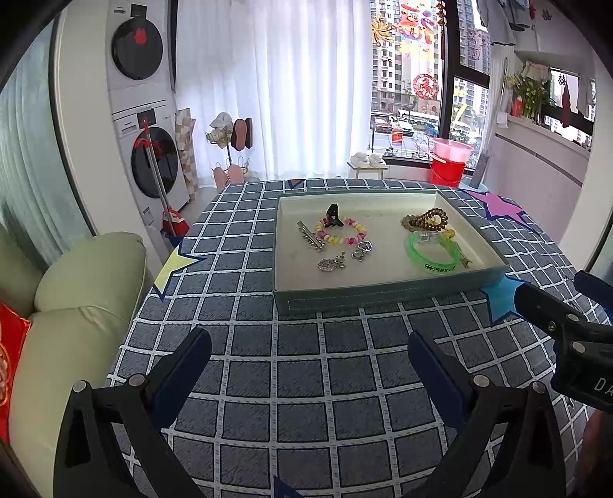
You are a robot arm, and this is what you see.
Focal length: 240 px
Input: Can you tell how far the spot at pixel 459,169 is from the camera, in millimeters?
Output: Depth: 1549 mm.
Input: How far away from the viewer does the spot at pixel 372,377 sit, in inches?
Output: It's 6.9 in away.
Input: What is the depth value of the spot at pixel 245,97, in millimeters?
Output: That's 1472 mm.
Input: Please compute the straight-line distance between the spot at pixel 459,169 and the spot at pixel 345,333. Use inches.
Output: It's about 78.0 in.
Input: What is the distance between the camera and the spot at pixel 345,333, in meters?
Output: It's 0.211 m away.
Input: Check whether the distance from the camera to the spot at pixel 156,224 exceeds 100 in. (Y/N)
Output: N
